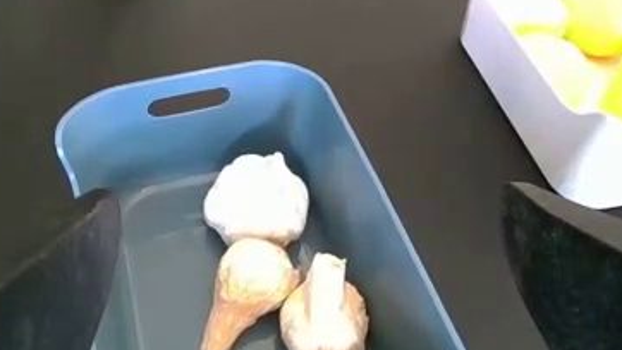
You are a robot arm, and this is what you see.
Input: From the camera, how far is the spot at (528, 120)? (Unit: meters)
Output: ~0.384 meters.
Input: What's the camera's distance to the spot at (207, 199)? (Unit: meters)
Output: ~0.316 meters.
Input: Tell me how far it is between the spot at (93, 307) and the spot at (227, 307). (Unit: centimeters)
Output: ~19.5 centimeters.
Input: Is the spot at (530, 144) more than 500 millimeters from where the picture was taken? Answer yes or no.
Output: No.
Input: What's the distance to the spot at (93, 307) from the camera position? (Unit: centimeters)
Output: ~8.9 centimeters.
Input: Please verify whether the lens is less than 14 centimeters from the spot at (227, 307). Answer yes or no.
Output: No.
